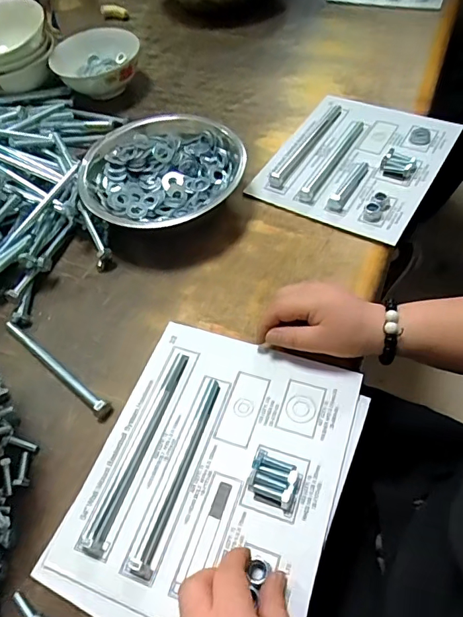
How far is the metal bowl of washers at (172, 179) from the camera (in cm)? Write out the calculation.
Edge pixels: (78, 172), (244, 172)
Real span ≈ 19.3 cm
Apparent span = 244 − 78 = 166 px
Focal length ≈ 470 px
Depth = focal length × real span ÷ apparent span = 470 × 19.3 ÷ 166 = 54.6 cm
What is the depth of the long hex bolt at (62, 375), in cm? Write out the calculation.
Edge pixels: (9, 321), (108, 417)
Real span ≈ 13.0 cm
Apparent span = √((108 − 9)² + (417 − 321)²) = 138 px
Depth = focal length × real span ÷ apparent span = 470 × 13.0 ÷ 138 = 44.3 cm
